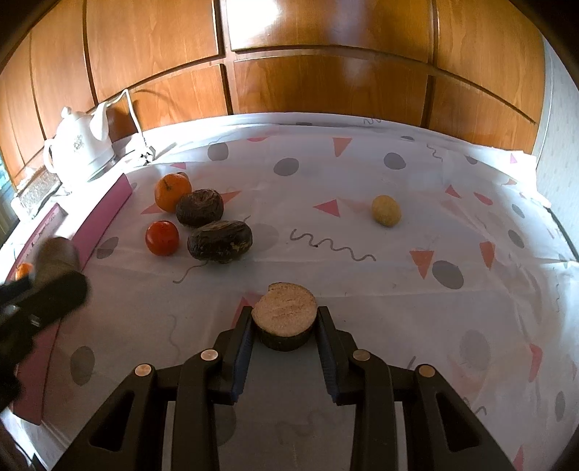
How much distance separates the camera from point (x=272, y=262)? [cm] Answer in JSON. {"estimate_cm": 16}
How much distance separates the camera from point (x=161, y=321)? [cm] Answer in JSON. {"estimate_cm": 12}
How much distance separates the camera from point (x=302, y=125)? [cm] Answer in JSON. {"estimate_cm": 36}
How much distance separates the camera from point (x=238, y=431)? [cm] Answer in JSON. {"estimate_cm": 8}
